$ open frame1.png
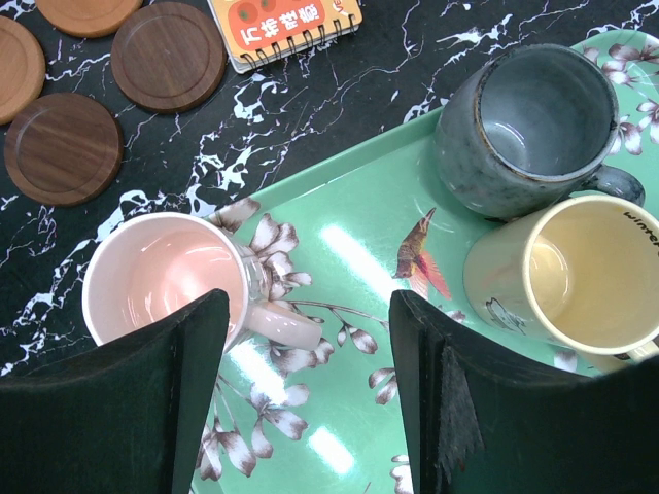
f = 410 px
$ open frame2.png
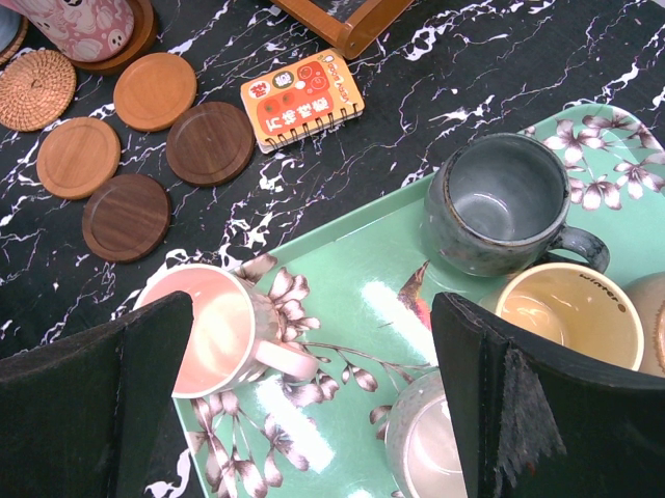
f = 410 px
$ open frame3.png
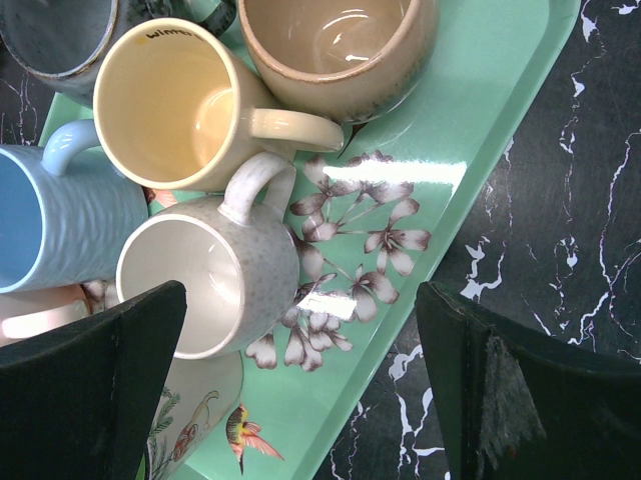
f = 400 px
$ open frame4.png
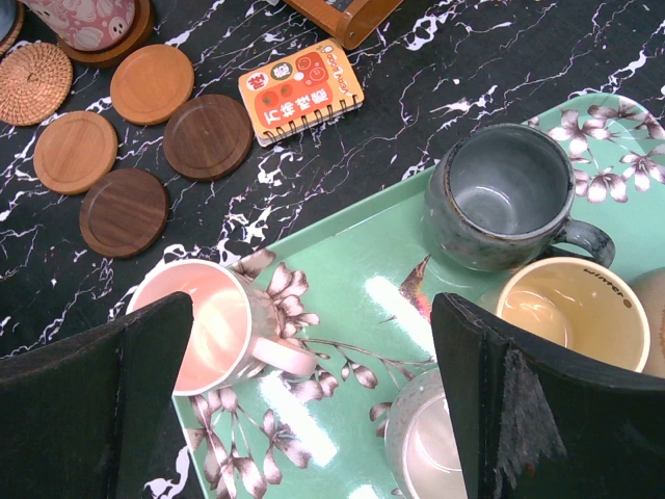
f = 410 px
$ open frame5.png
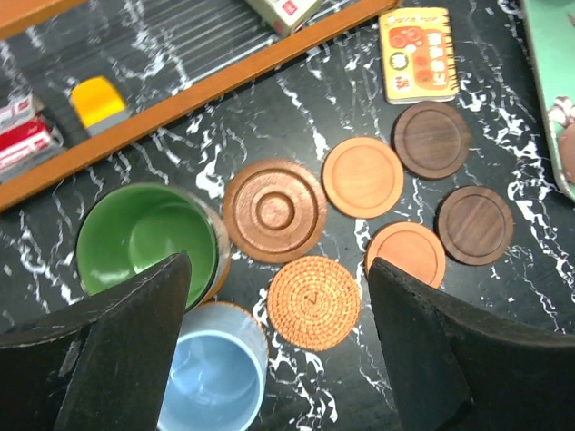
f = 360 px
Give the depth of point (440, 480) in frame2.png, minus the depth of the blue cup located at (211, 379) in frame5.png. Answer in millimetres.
-109 mm
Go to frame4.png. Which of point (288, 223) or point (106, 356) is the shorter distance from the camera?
Point (106, 356)
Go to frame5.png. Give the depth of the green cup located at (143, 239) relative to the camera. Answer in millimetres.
345 mm
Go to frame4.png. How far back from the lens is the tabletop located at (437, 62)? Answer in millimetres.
382 mm
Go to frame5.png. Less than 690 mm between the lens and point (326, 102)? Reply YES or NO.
YES
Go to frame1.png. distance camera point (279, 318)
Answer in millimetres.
217 mm
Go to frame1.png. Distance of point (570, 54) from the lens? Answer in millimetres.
223 mm
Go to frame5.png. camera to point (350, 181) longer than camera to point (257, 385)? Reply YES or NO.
YES
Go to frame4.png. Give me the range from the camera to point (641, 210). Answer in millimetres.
324 mm
